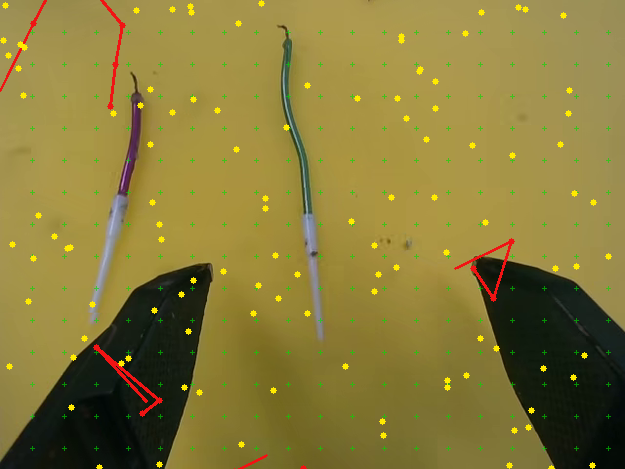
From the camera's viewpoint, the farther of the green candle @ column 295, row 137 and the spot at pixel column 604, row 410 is the green candle @ column 295, row 137.
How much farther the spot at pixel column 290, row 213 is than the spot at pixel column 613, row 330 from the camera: 7.6 centimetres.
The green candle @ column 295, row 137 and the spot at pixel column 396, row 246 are 5.7 centimetres apart.
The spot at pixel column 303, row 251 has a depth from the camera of 13.6 centimetres.
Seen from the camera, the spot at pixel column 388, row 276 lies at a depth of 13.7 centimetres.
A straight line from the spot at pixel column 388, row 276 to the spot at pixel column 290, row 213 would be 4.2 centimetres long.
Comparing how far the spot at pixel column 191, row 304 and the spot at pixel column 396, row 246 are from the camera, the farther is the spot at pixel column 396, row 246.
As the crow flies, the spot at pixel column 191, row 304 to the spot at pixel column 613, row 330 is 8.2 centimetres.
